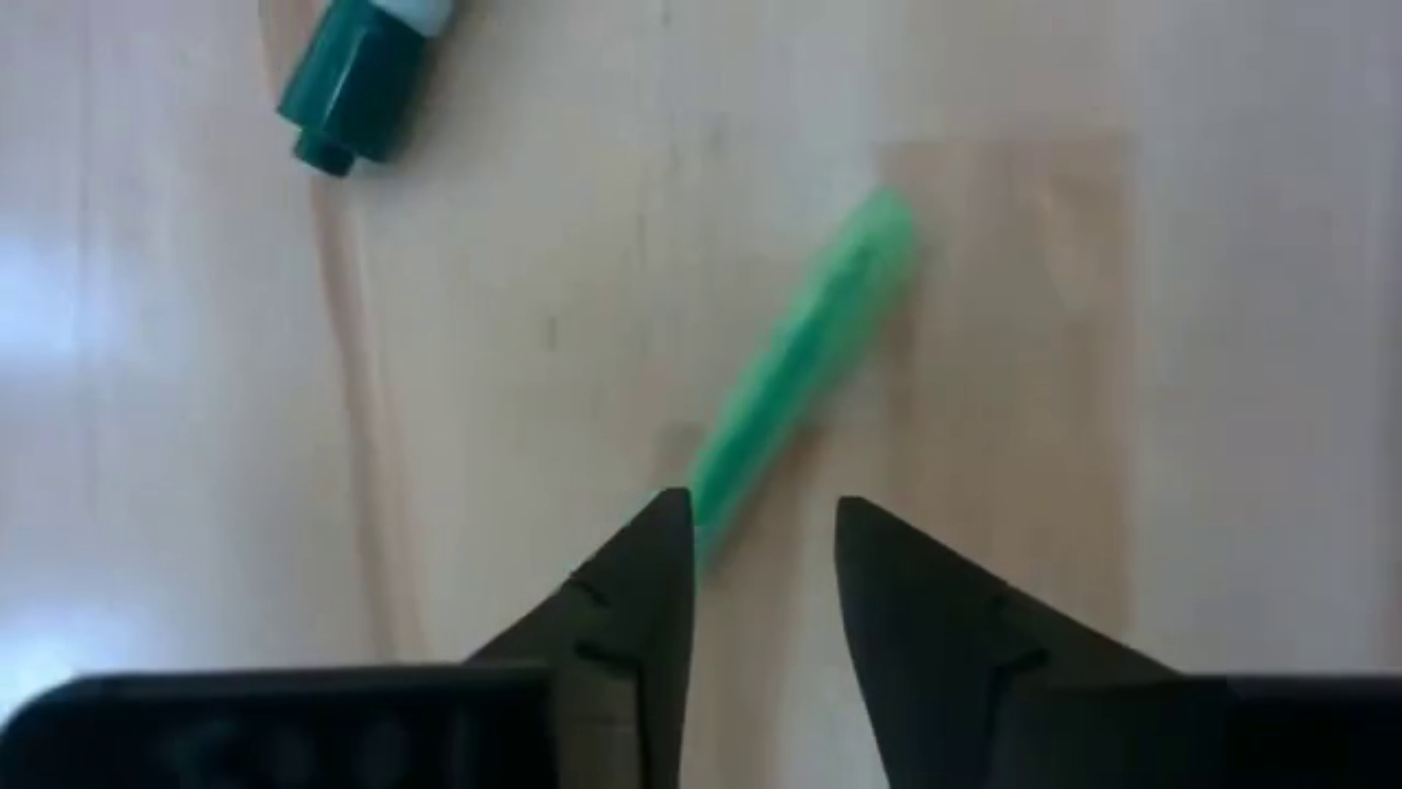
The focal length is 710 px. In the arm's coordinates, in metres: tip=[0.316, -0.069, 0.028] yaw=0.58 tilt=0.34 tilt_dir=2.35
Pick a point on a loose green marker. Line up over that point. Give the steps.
Loose green marker: at (798, 367)
Going straight down, the gripper lands at: (770, 503)
Error right in the image ≈ 0.006 m
Error up in the image ≈ 0.025 m
Image right, in the arm's axes = (cos(yaw), sin(yaw)) = (cos(0.58), sin(0.58)) = (0.836, 0.548)
Image up, in the arm's axes = (-sin(yaw), cos(yaw)) = (-0.548, 0.836)
Move = error right × image right + error up × image up = 0.006 × (0.836, 0.548) + 0.025 × (-0.548, 0.836) = (-0.009, 0.024) m
Target = tip + move = (0.316, -0.069) + (-0.009, 0.024) = (0.307, -0.045) m
Distance to move = √((-0.009)² + 0.024²) = 0.026 m
Lined up before moving (within 0.02 m)? 0.026 ≥ 0.02, so no
